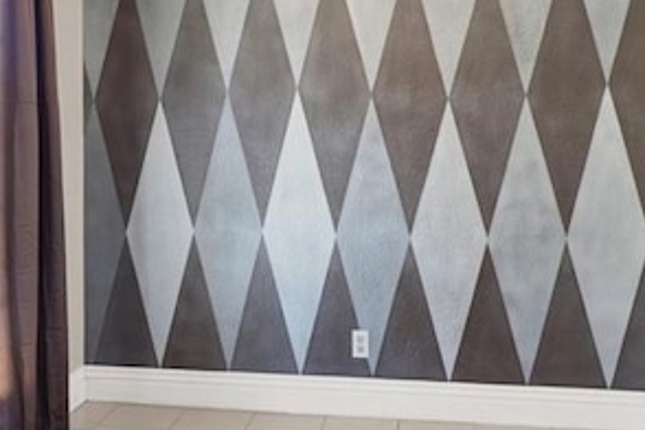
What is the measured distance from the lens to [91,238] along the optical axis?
12.0 ft

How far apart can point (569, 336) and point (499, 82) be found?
1162mm

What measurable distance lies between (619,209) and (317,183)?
4.35ft

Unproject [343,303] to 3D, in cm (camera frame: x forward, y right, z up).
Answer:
(354, 9, -40)

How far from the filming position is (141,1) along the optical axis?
353 cm

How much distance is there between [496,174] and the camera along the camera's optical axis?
341 cm

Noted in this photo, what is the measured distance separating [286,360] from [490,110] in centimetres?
148

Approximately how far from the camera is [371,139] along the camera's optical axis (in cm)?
346

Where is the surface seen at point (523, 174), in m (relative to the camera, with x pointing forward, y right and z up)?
(3.39, 0.88, 0.19)

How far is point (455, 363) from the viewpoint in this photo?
3.51 metres

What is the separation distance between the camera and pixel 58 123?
9.70 feet

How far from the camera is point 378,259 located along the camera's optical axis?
11.5 feet

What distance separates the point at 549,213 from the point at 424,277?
616 millimetres

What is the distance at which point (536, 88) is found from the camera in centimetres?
335

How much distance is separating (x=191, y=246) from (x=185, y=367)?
58cm

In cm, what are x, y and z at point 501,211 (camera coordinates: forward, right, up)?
(342, 79, 2)

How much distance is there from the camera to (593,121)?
3348 millimetres

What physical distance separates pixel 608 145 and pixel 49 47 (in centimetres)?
239
